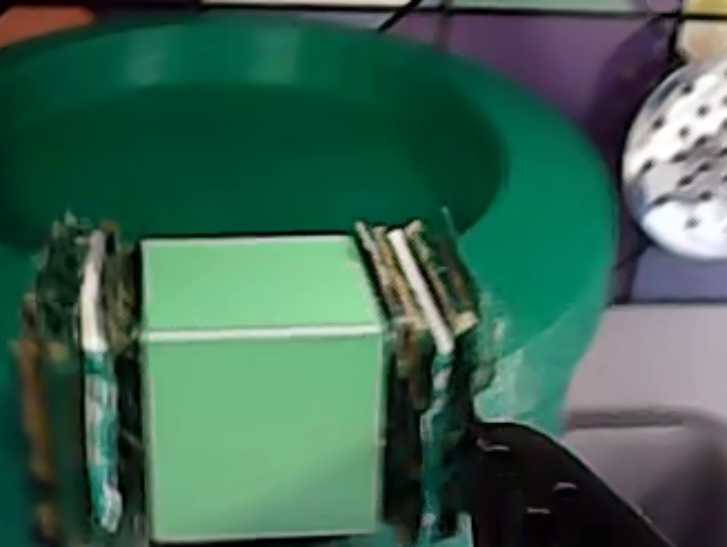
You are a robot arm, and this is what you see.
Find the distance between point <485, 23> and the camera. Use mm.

Close to 351 mm.

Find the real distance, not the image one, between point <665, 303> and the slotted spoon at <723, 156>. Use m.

Estimated: 0.073 m.

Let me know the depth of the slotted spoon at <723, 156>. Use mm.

351 mm, roughly.

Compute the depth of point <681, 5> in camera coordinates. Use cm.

Maybe 35.5 cm.

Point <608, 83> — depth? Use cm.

36.5 cm.

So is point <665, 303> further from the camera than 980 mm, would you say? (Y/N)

N

